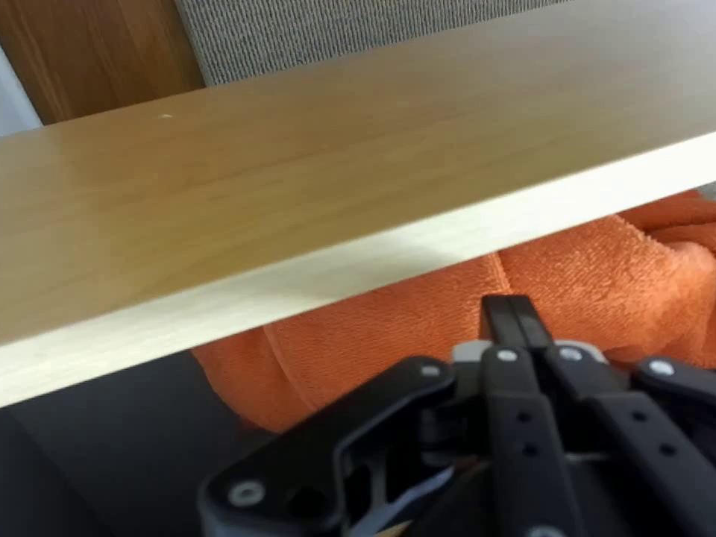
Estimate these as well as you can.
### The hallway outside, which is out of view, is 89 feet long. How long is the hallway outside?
The hallway outside is 89 feet long.

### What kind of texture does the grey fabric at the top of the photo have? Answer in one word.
Ribbed

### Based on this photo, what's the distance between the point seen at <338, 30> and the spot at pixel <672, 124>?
704mm

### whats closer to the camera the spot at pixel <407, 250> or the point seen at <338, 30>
The spot at pixel <407, 250>

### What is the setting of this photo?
It is a close-up indoor view of a wooden surface with a dark space below its edge.

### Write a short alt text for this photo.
A black robot gripper reaches toward an orange cloth beneath the edge of a wooden board.

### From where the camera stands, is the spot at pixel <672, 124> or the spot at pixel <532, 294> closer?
The spot at pixel <672, 124>

